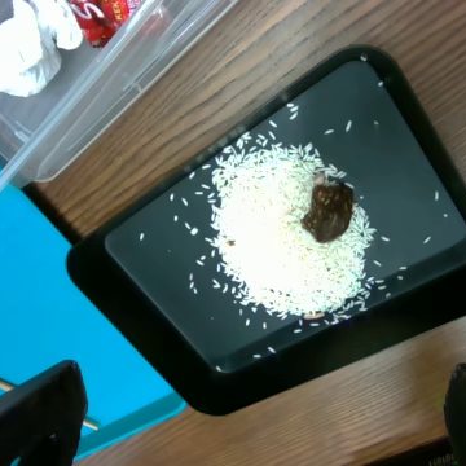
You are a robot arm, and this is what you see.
Is the rice located at (297,276) to the gripper's left or to its right? right
Is the black tray located at (210,354) positioned less than 7.8 in from the arm's fingertips? Return a boolean. false
Tell me the along-axis distance from the gripper's tips to the rice located at (297,276). No need to be exact. ~8 in
